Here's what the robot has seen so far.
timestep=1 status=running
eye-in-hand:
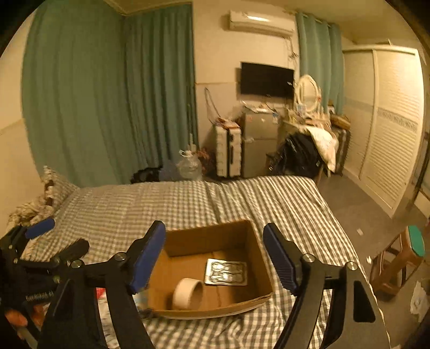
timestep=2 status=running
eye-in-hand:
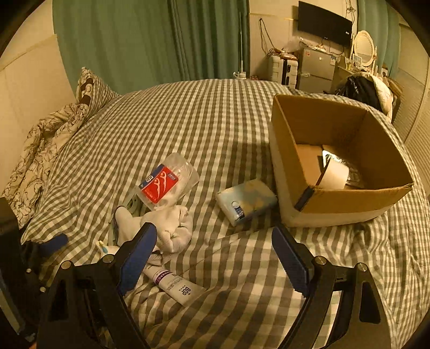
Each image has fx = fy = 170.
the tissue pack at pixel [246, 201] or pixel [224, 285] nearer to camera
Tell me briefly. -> Pretty sure it's pixel [224, 285].
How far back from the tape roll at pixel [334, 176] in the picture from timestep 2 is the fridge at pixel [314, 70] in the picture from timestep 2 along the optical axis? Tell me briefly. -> That's about 1039 millimeters.
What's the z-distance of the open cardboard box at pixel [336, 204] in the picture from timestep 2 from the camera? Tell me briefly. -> Roughly 134 millimeters.
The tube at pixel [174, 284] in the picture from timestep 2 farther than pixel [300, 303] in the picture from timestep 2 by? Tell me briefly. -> It's 63 millimeters deeper.
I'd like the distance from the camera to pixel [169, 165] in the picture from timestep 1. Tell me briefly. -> I'd estimate 2102 millimeters.
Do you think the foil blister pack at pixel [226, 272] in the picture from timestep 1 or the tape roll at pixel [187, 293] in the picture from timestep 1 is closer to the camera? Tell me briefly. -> The tape roll, by the look of it.
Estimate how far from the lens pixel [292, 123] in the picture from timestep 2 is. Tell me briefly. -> Maybe 264 millimeters.
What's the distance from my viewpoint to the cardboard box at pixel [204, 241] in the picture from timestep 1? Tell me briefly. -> It's about 381 millimeters away.
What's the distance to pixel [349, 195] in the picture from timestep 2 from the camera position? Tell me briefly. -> Somewhere near 121 millimeters.
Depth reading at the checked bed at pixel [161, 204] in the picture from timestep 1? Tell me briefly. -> Around 574 millimeters.
